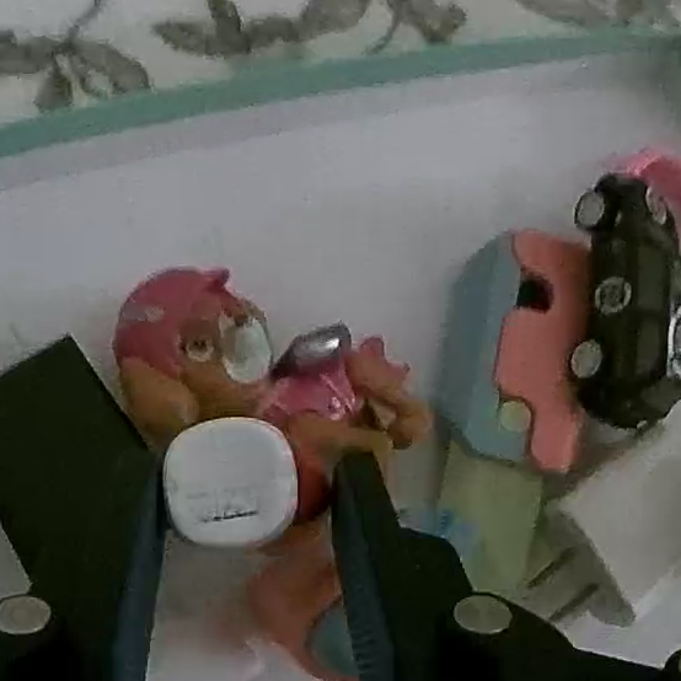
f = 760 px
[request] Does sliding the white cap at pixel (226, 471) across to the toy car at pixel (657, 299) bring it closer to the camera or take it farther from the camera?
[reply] Farther.
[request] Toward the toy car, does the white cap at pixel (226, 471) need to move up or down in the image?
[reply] Up.
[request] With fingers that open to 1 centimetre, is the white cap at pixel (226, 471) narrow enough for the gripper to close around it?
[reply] No.
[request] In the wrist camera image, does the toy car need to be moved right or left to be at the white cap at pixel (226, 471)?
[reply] Left.
